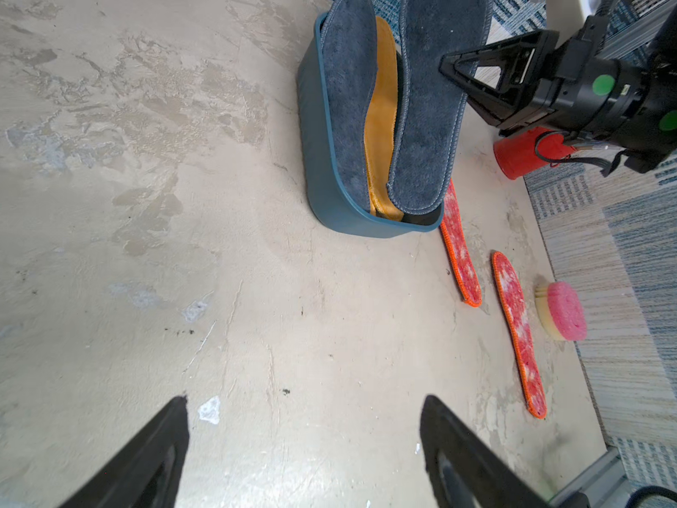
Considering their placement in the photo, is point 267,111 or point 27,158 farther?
point 267,111

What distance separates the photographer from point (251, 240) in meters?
0.254

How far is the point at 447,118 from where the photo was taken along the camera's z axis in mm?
297

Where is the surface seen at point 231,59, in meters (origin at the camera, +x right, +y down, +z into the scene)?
(-0.117, -0.198, 0.291)

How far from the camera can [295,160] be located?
0.310 meters

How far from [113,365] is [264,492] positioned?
0.139m

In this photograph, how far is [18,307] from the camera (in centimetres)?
15.0

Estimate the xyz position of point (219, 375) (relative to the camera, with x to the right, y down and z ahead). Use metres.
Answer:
(-0.092, 0.087, 0.210)

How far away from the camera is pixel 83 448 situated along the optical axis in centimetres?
15.5

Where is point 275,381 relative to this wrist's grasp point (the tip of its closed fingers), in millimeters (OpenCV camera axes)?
(-43, 51, 139)

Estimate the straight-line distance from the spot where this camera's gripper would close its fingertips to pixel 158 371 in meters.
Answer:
0.149

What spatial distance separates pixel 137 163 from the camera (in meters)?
0.209

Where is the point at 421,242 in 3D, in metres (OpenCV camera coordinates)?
(0.112, -0.016, 0.412)

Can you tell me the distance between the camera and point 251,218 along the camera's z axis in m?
0.259

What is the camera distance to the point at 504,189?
638 millimetres

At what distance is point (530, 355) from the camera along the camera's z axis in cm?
49.6

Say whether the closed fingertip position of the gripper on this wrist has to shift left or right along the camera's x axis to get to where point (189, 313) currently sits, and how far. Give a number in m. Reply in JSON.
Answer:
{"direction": "left", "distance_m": 0.104}

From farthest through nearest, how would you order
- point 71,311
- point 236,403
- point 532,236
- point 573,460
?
point 532,236, point 573,460, point 236,403, point 71,311

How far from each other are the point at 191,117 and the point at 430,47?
244 mm

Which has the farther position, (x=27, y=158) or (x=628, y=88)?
(x=628, y=88)

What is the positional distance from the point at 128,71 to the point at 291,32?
0.729 ft

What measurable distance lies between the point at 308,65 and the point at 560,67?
223 millimetres

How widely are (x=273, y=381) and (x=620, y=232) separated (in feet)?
2.438

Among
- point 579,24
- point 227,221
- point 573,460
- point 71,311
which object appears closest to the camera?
point 71,311

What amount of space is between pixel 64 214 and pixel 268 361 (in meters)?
0.180

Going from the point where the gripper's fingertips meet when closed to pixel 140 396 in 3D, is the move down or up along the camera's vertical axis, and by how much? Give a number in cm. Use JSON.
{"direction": "down", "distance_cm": 4.1}

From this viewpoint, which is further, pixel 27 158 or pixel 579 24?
pixel 579 24
